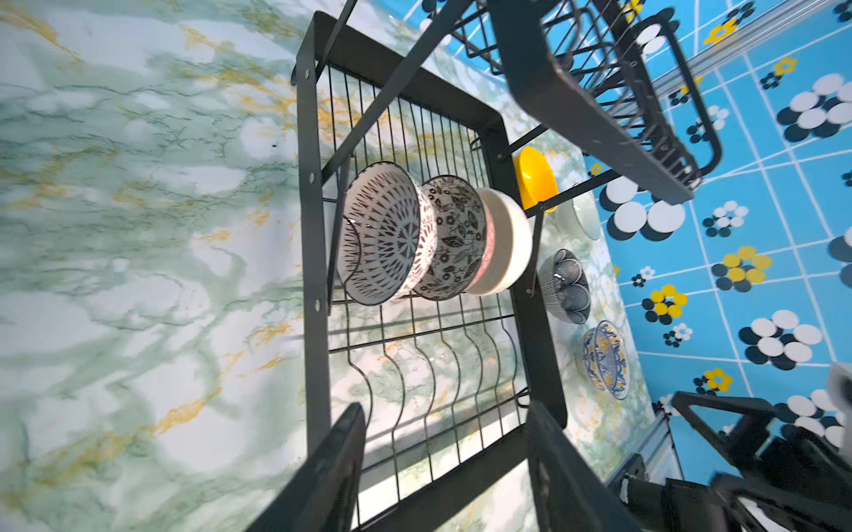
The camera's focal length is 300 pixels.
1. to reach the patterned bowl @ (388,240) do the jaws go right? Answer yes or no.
No
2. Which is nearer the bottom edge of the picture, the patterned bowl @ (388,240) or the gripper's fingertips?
The gripper's fingertips
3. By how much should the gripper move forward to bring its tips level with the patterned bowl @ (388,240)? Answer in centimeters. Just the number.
18.5
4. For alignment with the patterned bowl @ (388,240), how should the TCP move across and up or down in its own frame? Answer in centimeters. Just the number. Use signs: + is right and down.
(-4.6, 2.7)
